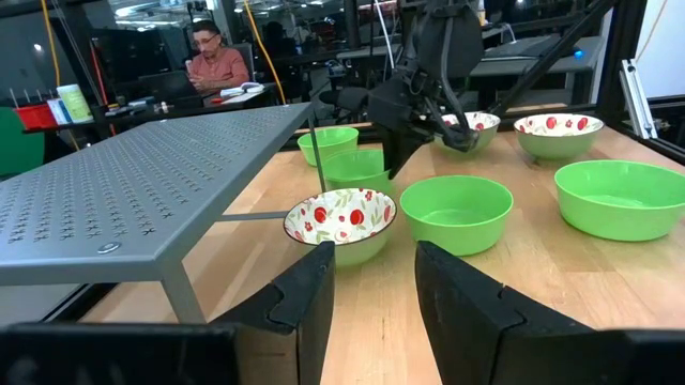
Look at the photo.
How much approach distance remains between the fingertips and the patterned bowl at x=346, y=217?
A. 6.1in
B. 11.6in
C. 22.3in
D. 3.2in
B.
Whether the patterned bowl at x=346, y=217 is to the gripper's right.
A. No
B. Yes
A.
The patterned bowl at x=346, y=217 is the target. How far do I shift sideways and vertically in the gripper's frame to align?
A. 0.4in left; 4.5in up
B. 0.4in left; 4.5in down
B.
